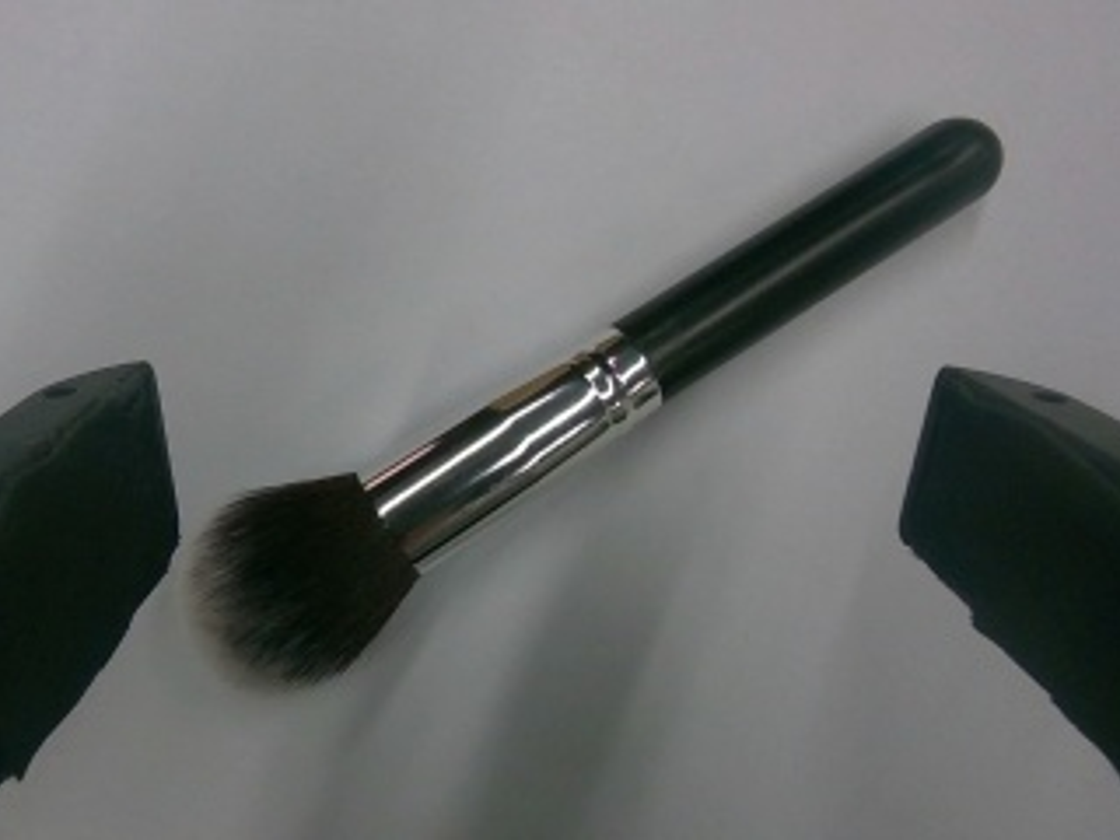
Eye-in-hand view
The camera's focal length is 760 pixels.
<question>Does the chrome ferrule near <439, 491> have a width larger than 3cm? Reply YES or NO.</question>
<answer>NO.</answer>
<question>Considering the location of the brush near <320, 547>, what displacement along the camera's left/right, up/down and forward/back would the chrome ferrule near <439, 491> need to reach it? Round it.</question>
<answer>Left: 2cm, down: 1cm, back: 0cm.</answer>
